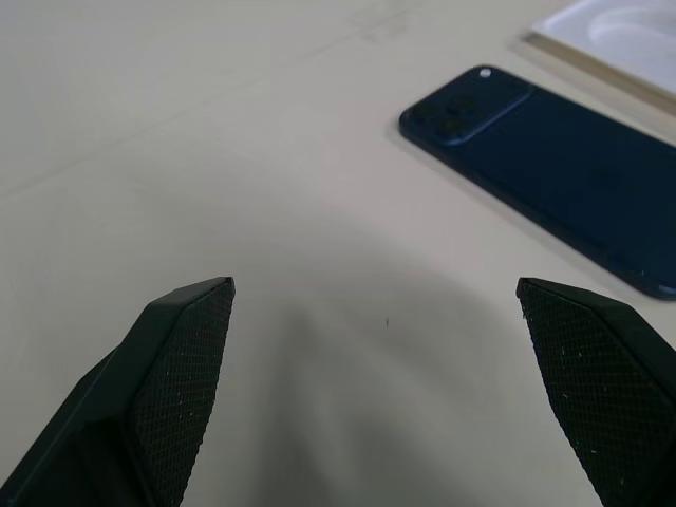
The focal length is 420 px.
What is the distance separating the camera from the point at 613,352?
0.068m

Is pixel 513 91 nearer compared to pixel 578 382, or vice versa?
pixel 578 382

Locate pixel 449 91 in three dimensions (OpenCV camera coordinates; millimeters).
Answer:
(64, -94, 236)

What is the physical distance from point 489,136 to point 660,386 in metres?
0.173

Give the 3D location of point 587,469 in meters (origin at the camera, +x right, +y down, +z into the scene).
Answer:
(0.046, 0.040, 0.075)

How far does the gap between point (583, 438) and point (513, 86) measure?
0.209 metres

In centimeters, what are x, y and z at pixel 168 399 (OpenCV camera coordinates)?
(-2.7, 2.4, 6.6)

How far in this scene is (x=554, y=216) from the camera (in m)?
0.174

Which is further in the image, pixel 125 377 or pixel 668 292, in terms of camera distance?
pixel 668 292

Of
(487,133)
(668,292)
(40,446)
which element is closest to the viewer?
(40,446)

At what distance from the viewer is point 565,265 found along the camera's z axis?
0.175 metres

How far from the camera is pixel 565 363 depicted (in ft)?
0.269

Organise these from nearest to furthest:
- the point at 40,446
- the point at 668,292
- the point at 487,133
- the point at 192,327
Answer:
1. the point at 40,446
2. the point at 192,327
3. the point at 668,292
4. the point at 487,133

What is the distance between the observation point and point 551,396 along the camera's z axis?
8.8 cm

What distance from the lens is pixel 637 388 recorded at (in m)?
0.063

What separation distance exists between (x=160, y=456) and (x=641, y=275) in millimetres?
170

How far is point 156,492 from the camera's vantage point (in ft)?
0.204

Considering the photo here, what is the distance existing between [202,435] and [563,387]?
0.073 meters

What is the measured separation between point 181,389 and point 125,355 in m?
0.012

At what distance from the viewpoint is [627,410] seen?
65 millimetres

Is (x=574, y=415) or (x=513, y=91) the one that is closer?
(x=574, y=415)

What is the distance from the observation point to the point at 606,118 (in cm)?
20.9
